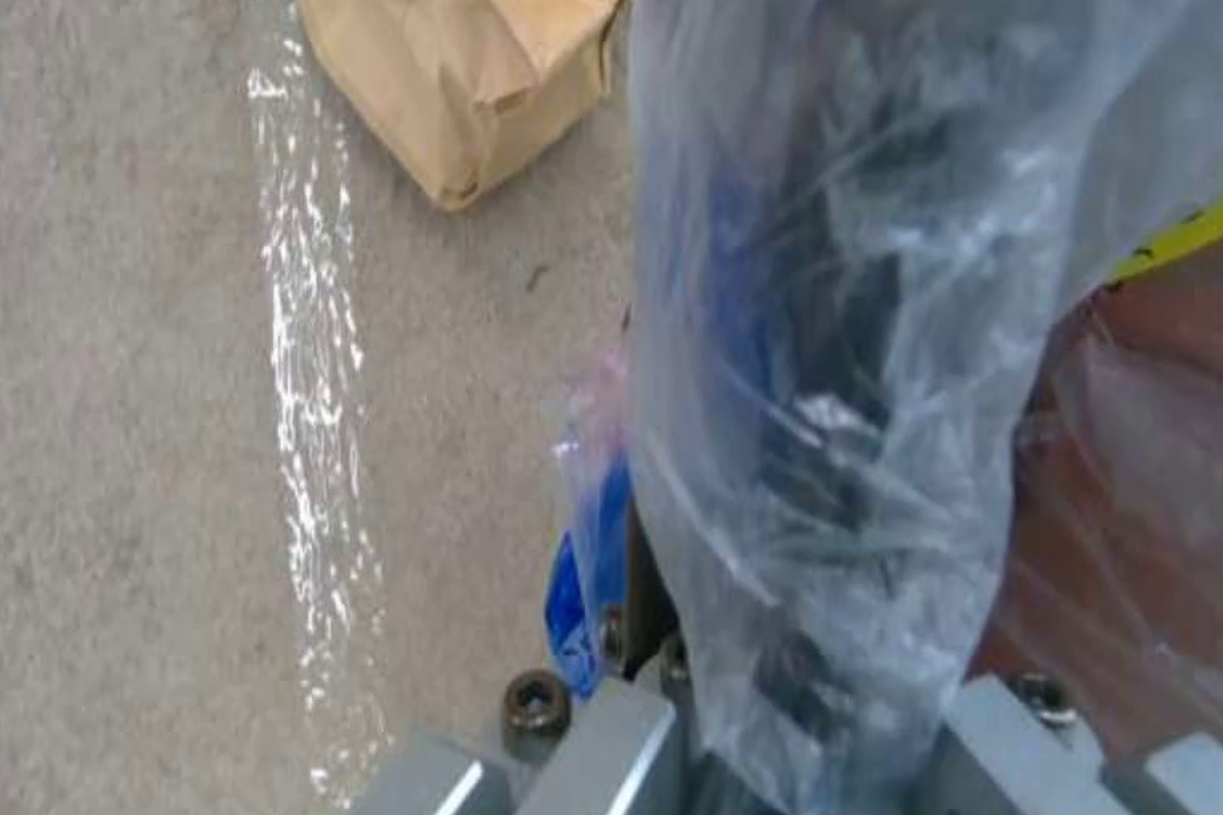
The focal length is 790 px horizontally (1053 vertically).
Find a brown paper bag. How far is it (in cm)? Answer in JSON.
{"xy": [458, 5], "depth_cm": 31.7}
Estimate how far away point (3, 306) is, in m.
0.346
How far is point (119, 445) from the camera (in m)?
0.358
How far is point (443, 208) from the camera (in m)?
0.371
